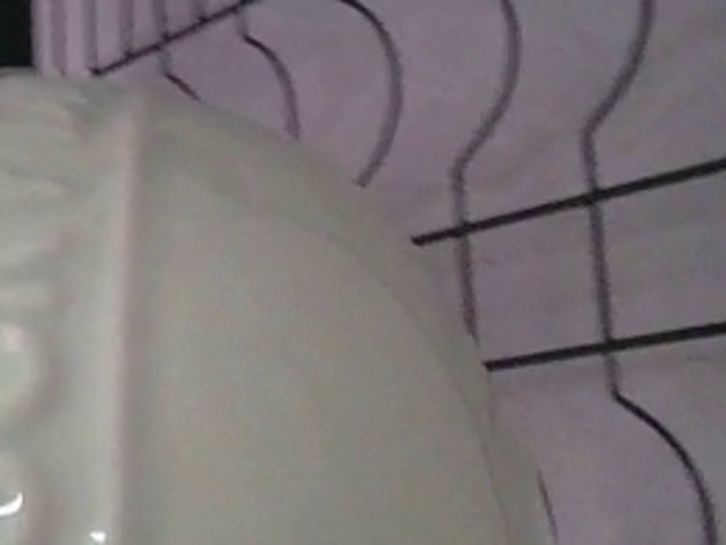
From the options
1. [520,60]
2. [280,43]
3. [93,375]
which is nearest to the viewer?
[93,375]

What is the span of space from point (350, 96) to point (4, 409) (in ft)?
0.969

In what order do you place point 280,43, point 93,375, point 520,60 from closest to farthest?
point 93,375 < point 520,60 < point 280,43

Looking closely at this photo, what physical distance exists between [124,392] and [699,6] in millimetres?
256

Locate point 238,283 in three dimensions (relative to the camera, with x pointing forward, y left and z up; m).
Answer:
(0.085, 0.010, -0.001)

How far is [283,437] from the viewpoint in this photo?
0.080m

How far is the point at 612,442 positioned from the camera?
0.969ft

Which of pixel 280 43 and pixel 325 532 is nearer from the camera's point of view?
pixel 325 532

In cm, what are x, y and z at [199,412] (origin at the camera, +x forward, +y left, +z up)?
(7.6, 1.1, -1.0)

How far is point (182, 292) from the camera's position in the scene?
8.1cm

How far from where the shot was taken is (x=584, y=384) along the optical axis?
302 mm

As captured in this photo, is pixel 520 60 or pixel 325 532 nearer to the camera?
pixel 325 532

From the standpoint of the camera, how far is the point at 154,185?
8.6 centimetres

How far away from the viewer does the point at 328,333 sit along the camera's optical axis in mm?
87

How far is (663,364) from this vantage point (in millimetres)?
292

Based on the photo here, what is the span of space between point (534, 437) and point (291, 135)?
129mm

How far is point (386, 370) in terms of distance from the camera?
9.0 centimetres

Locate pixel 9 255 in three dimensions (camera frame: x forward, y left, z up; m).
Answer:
(0.078, 0.026, 0.001)

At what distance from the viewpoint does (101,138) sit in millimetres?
89

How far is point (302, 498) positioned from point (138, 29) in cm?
36.7
